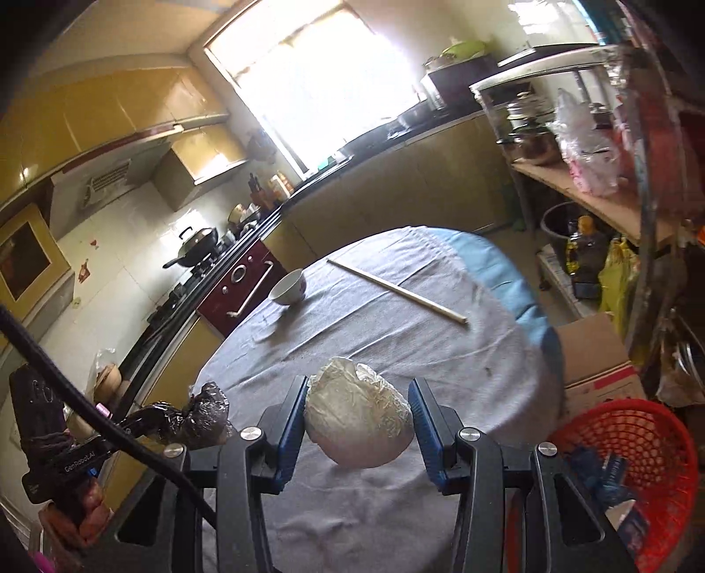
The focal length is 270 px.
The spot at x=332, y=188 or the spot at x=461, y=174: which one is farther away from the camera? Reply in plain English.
Probably the spot at x=332, y=188.
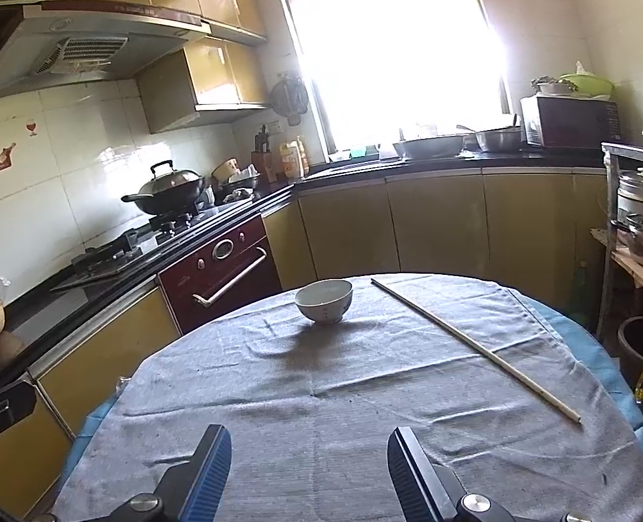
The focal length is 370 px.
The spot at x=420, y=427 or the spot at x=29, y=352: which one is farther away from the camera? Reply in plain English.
Probably the spot at x=29, y=352.
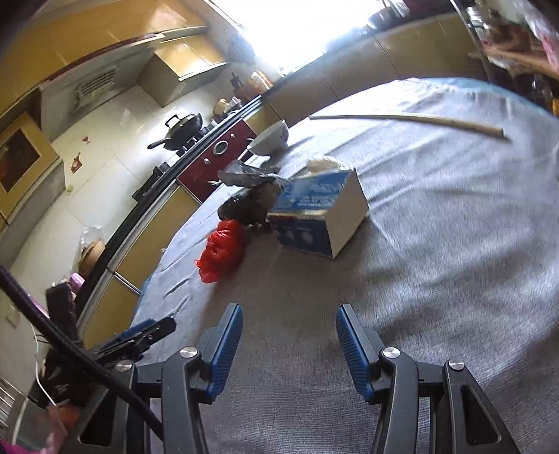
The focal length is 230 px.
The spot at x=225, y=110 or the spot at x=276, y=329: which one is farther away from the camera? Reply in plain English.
Probably the spot at x=225, y=110.
